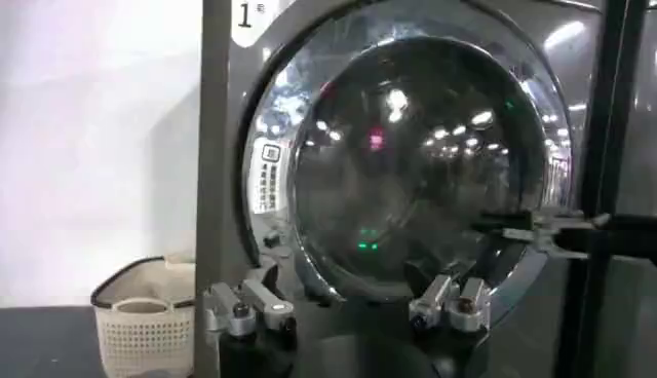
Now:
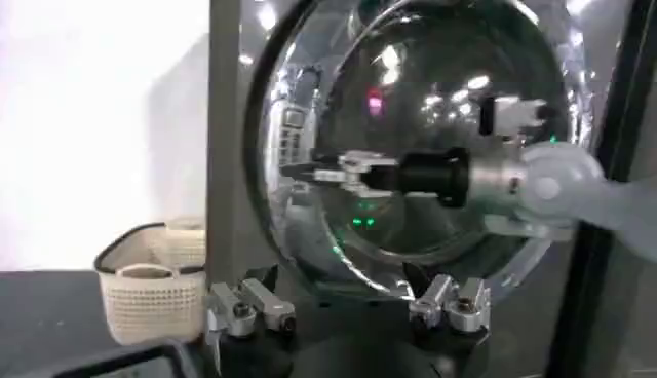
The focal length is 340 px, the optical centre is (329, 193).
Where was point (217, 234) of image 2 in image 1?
[206, 266]
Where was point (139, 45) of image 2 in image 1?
[144, 87]
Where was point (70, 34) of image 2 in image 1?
[81, 79]
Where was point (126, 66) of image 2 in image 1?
[132, 106]
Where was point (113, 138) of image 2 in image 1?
[117, 174]
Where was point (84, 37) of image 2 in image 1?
[94, 81]
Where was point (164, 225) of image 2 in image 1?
[163, 259]
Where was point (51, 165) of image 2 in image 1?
[57, 202]
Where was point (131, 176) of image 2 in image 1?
[133, 211]
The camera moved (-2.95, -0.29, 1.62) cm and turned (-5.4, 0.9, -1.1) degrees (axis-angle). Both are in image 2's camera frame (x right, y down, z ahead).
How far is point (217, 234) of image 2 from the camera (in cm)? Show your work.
In image 1: (206, 266)
Lens distortion: small
Corrected for the turn = (206, 266) rotated by (5.4, -0.9, 1.1) degrees = (201, 231)
Parallax in x = 201 - 217 = -16 px
Pixels from centre = 201 - 329 = -128 px
Depth = (focal length × move right - pixels from centre × move ahead) / parallax = (340 × (-2.95) - (-128) × 1.62) / (-16) = (-1003 - (-207.36)) / (-16) = -795.64 / (-16) = 49.7 cm
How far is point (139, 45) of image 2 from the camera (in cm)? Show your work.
In image 1: (144, 87)
Lens distortion: small
Corrected for the turn = (144, 87) rotated by (5.4, -0.9, 1.1) degrees = (133, 46)
Parallax in x = 133 - 139 = -6 px, too small to triangulate
Depth ≈ 112.5 cm
